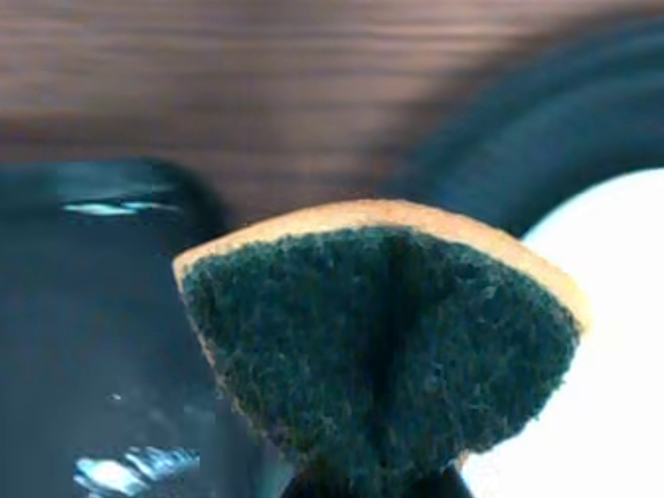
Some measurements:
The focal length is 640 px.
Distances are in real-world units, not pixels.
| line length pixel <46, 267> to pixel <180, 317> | 1.7 inches. |
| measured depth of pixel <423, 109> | 9.1 inches. |
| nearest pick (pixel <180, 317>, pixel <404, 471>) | Pixel <404, 471>. |
